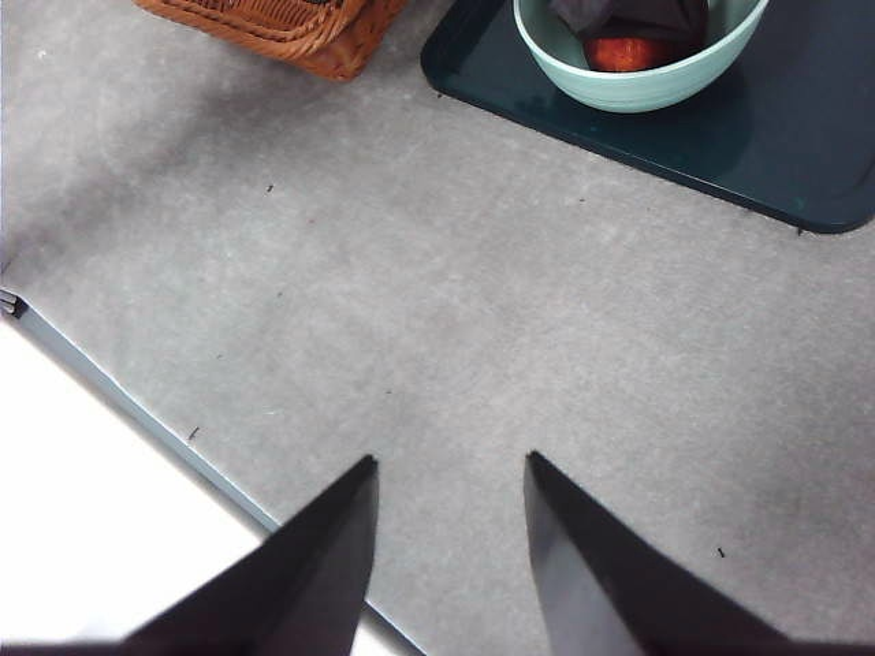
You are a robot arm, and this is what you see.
Prompt: Should a planner that only sees the right half of the picture be able to grasp the dark tray at (775, 140)?
Response: Yes

Prompt: Moving the bowl at (651, 89) which way, right or left, would make it more off-centre in the picture?
Response: Right

